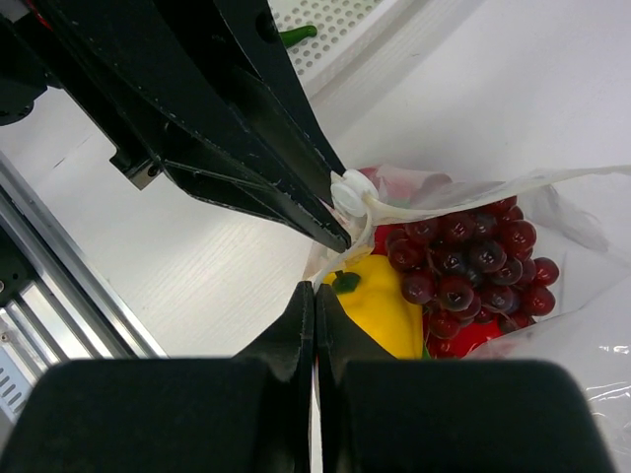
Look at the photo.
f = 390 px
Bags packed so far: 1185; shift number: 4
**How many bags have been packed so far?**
So far, 1185 bags have been packed.

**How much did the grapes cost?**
Can't tell from the photo

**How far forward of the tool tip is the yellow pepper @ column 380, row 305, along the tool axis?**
36 mm ahead.

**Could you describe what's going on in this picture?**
Black robotic grippers are at an open clear plastic bag holding dark red grapes and a yellow pepper on a white surface, with part of a white perforated tray at the top.

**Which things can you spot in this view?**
Black grippers, plastic bag, red grapes, yellow pepper, white perforated tray

